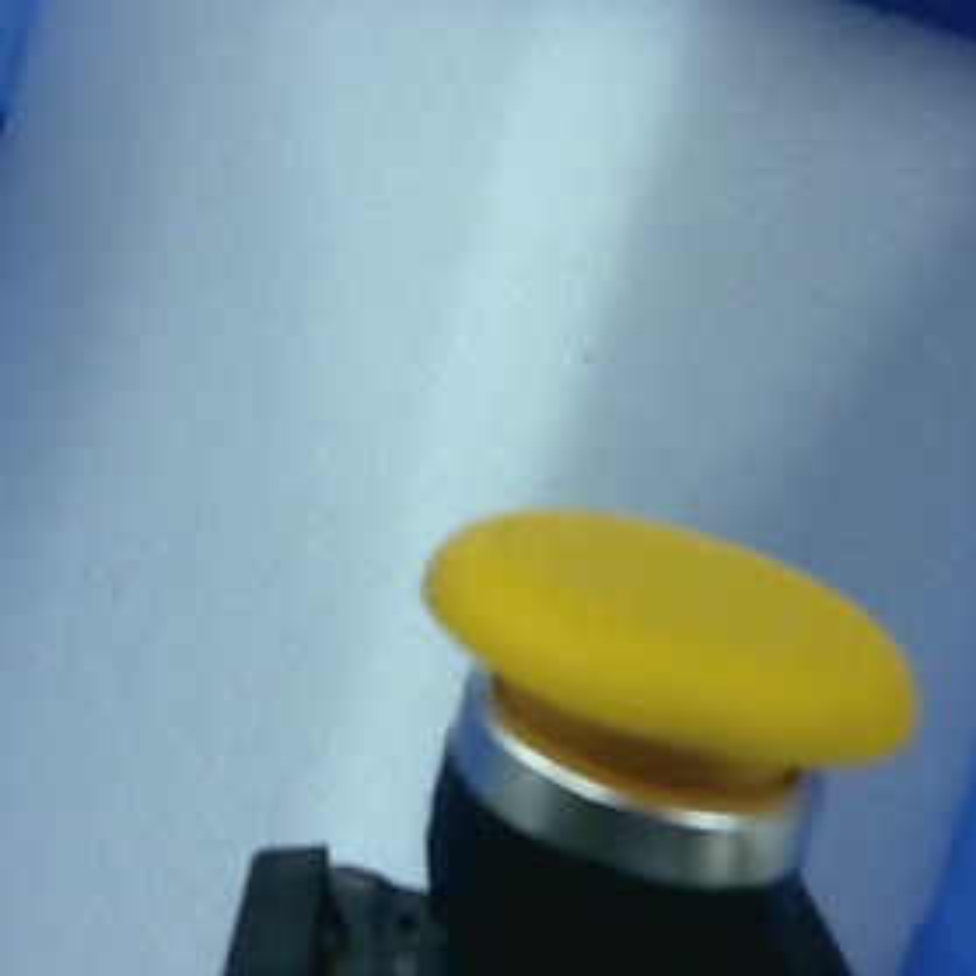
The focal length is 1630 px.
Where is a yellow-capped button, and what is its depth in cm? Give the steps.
Pixel: (669, 676)
Endpoints: (427, 592), (903, 735)
Apparent span = √((903 - 427)² + (735 - 592)²) = 497 px
Actual span ≈ 4.2 cm
Depth = focal length × actual span / apparent span = 1630 × 4.2 / 497 = 13.8 cm
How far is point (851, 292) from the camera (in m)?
0.254
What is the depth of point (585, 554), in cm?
14.8
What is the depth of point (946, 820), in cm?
26.1
